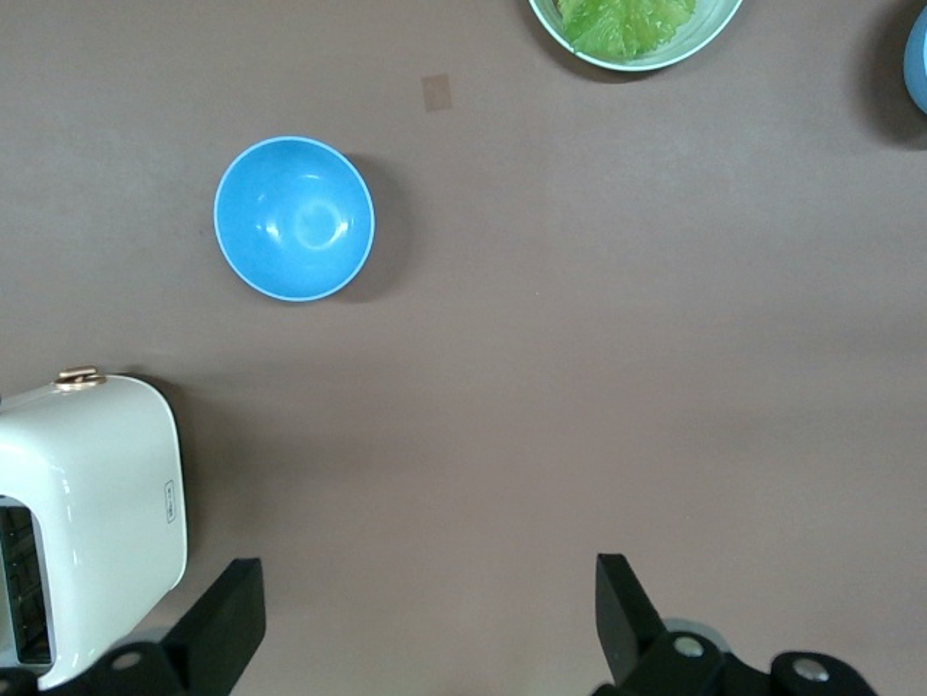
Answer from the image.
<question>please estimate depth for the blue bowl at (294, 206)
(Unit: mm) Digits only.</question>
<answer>509</answer>
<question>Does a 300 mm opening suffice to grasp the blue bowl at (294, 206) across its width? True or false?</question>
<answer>True.</answer>
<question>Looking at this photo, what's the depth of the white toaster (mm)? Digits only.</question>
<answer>431</answer>
